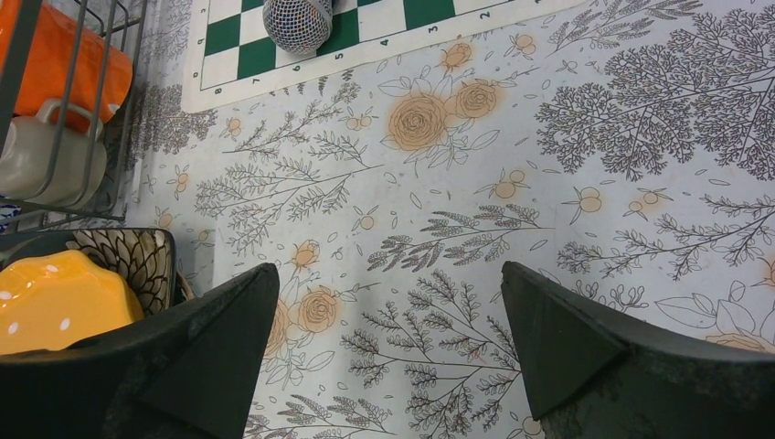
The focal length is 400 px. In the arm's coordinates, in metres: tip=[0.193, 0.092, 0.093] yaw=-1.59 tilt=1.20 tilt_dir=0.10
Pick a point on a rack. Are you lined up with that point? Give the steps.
Rack: pixel (23, 34)
Going straight down, the gripper lands at: (437, 300)
Gap right in the image ≈ -0.231 m
Gap up in the image ≈ 0.159 m
Image right, in the arm's axes = (cos(yaw), sin(yaw)) = (cos(-1.59), sin(-1.59)) = (-0.019, -1.000)
Image up, in the arm's axes = (-sin(yaw), cos(yaw)) = (1.000, -0.019)
Move = gap right * image right + gap up * image up = -0.231 * (-0.019, -1.000) + 0.159 * (1.000, -0.019) = (0.163, 0.228) m
Target = tip + move = (0.193, 0.092) + (0.163, 0.228) = (0.356, 0.320) m
Distance to move = sqrt(0.163^2 + 0.228^2) = 0.280 m
Lined up (within 0.02 m)? 0.280 >= 0.02, so no
